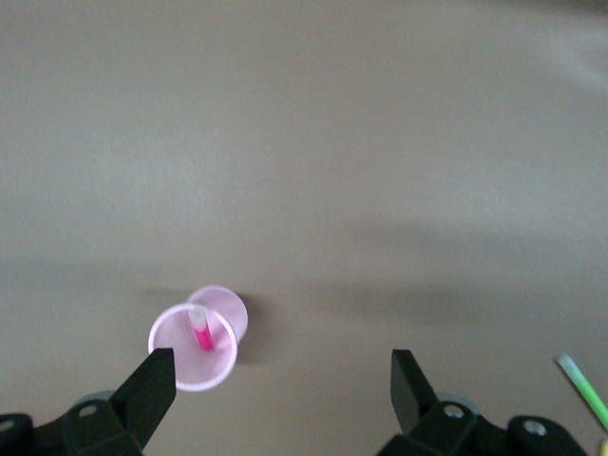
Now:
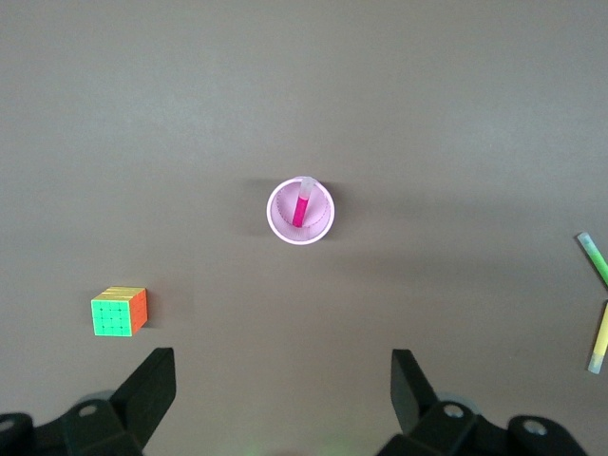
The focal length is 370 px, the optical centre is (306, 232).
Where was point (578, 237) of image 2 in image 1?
[558, 361]
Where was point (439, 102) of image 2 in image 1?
[379, 198]
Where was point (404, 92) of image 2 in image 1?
[336, 187]
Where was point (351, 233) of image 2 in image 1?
[275, 356]
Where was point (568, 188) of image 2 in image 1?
[542, 302]
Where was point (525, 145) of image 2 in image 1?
[486, 250]
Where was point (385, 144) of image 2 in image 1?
[315, 248]
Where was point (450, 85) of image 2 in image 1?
[392, 179]
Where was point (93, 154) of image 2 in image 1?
out of view
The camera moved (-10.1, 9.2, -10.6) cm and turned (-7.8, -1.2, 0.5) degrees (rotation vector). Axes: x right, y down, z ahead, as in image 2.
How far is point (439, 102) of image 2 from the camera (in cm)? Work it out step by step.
Same point in image 1: (379, 198)
Lens distortion: small
With the camera's turn undone = (379, 198) rotated by (7.8, 1.2, -0.5) degrees = (388, 145)
Parallax in x = 388 - 439 = -51 px
Pixels from centre = 388 - 306 = 82 px
Depth = (focal length * move right - pixels from centre * move ahead) / parallax = (370 * (-10.1) - 82 * (-10.6)) / (-51) = (-3737 - (-869.2)) / (-51) = -2867.8 / (-51) = 56.2 cm
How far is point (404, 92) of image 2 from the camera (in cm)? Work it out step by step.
Same point in image 1: (336, 187)
Lens distortion: small
With the camera's turn undone = (336, 187) rotated by (7.8, 1.2, -0.5) degrees = (344, 134)
Parallax in x = 344 - 404 = -60 px
Pixels from centre = 344 - 306 = 38 px
Depth = (focal length * move right - pixels from centre * move ahead) / parallax = (370 * (-10.1) - 38 * (-10.6)) / (-60) = (-3737 - (-402.8)) / (-60) = -3334.2 / (-60) = 55.6 cm
